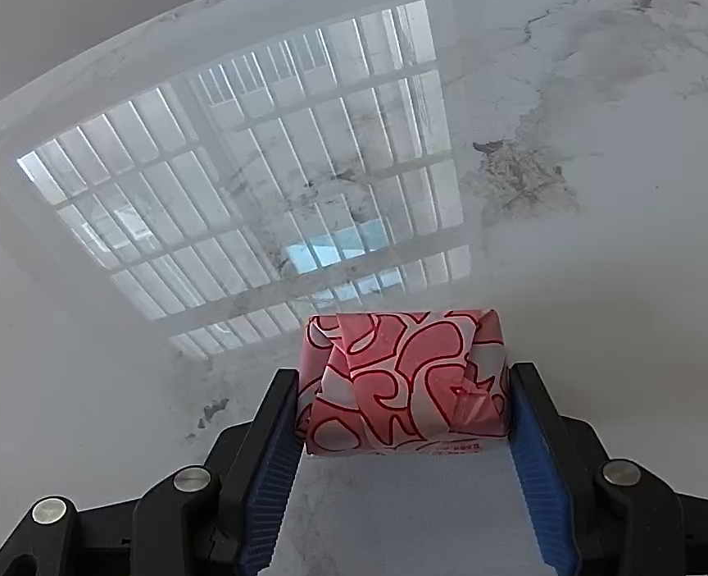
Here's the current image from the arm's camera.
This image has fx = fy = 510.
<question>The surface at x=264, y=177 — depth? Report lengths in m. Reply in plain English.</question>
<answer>Depth: 0.210 meters.</answer>
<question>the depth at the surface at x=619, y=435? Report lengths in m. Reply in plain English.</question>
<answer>0.109 meters from the camera.</answer>
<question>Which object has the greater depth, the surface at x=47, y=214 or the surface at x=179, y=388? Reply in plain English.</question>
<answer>The surface at x=47, y=214 is further away.</answer>
